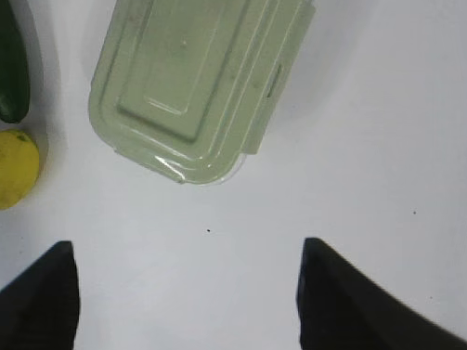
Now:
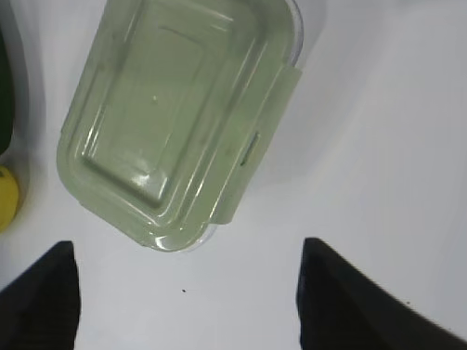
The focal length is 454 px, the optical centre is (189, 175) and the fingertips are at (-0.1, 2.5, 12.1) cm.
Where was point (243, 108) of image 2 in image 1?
[269, 43]
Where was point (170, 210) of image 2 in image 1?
[203, 145]
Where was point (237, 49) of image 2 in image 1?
out of view
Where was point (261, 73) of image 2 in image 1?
[283, 9]
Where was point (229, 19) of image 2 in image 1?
out of view
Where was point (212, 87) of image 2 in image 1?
[238, 27]
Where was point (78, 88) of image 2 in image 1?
[106, 41]
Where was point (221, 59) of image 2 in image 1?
[245, 0]
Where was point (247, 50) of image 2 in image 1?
out of view
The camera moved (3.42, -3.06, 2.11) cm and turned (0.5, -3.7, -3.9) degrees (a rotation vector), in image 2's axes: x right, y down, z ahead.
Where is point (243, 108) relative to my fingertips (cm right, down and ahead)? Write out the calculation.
Same point in image 1: (269, 43)
Lens distortion: small
Corrected for the turn = (269, 43) rotated by (-0.5, 3.7, 3.9) degrees = (308, 52)
Shift in x = 308 − 243 = 65 px
Pixels from centre = 308 − 189 = 119 px
Depth = (focal length × move right − pixels from centre × move ahead) ÷ shift = (454 × 3.42 − 119 × 2.11) ÷ 65 = (1552.68 − 251.09) ÷ 65 = 1301.59 ÷ 65 = 20.0 cm
Right of the camera = (x − centre x) × depth ÷ focal length = (243 − 189) × 20.0 ÷ 454 = 2.4 cm
Down from the camera = (y − centre y) × depth ÷ focal length = (108 − 175) × 20.0 ÷ 454 = -3.0 cm
From the fingertips = (right, down, depth) − fingertips = (2.4, -3.0, 20.0) − (-0.1, 2.5, 12.1) = (2.5, -5.5, 7.9) cm
Would closing now pinch that exact spot? no
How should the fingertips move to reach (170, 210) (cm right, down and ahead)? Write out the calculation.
Same point in image 1: (203, 145)
Lens distortion: small
Corrected for the turn = (203, 145) rotated by (-0.5, 3.7, 3.9) degrees = (234, 151)
Shift in x = 234 − 170 = 64 px
Pixels from centre = 234 − 189 = 45 px
Depth = (focal length × move right − pixels from centre × move ahead) ÷ shift = (454 × 3.42 − 45 × 2.11) ÷ 64 = (1552.68 − 94.95) ÷ 64 = 1457.73 ÷ 64 = 22.8 cm
Right of the camera = (x − centre x) × depth ÷ focal length = (170 − 189) × 22.8 ÷ 454 = -1.0 cm
Down from the camera = (y − centre y) × depth ÷ focal length = (210 − 175) × 22.8 ÷ 454 = 1.8 cm
From the fingertips = (right, down, depth) − fingertips = (-1.0, 1.8, 22.8) − (-0.1, 2.5, 12.1) = (-0.9, -0.7, 10.7) cm
Would closing now pinch that exact spot? no
